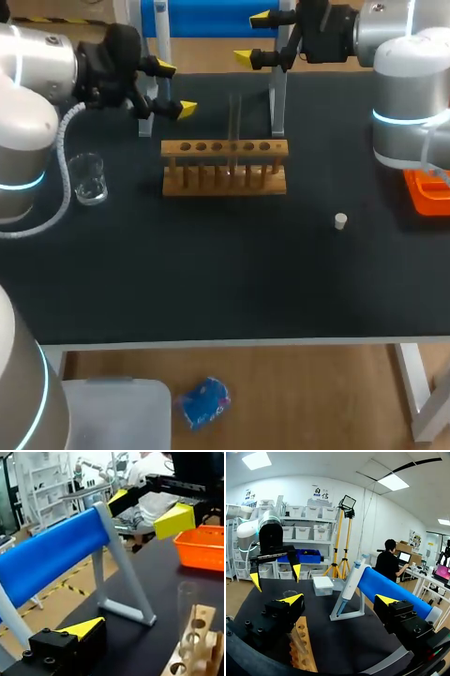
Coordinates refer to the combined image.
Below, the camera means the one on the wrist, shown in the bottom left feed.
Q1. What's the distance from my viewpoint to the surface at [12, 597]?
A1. 236 millimeters

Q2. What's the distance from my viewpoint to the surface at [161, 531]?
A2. 175 millimeters

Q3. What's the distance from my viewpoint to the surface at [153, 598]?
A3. 499 millimeters

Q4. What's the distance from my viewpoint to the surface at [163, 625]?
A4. 410 millimeters

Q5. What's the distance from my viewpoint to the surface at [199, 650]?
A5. 244 millimeters

